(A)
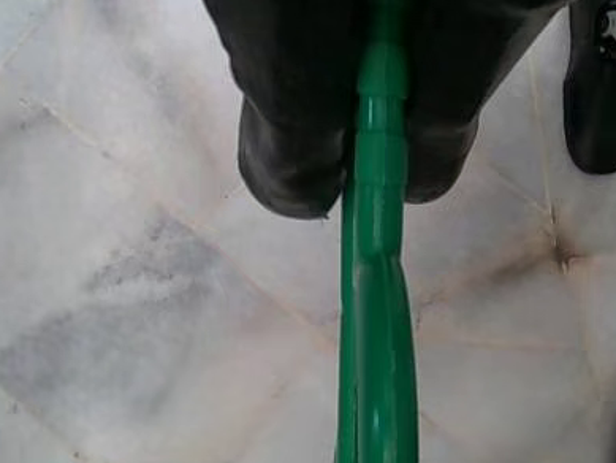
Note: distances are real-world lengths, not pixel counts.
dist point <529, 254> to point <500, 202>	6.0cm
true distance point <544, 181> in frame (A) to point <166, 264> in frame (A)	37.8cm
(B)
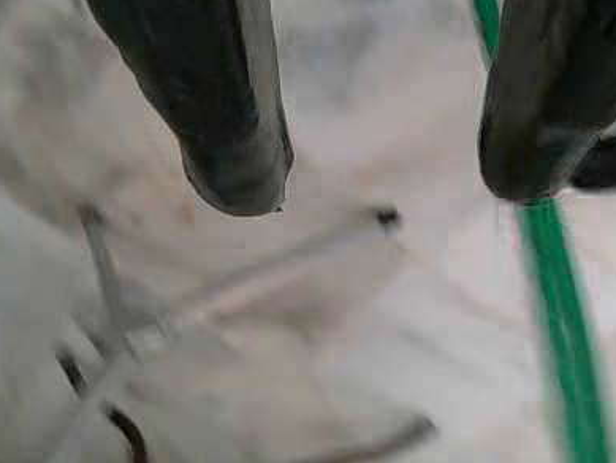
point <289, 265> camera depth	75.2cm
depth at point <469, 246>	82.3cm
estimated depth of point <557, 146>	8.1cm
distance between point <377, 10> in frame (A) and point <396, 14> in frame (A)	0.2cm
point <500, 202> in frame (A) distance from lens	60.7cm
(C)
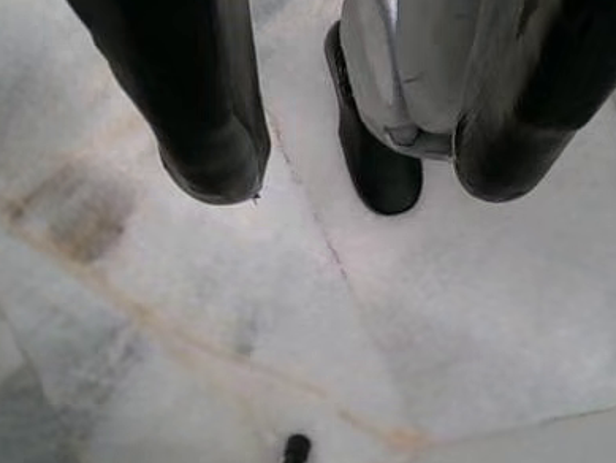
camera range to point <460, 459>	59.7cm
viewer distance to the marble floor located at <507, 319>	59.5cm
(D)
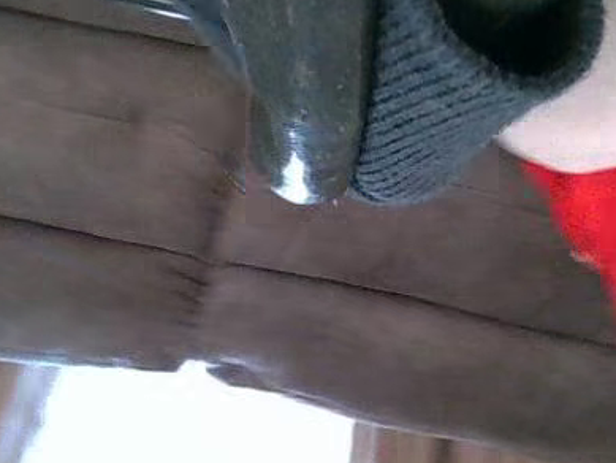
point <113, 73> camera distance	93.1cm
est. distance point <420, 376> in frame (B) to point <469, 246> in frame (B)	21.7cm
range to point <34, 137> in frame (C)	62.4cm
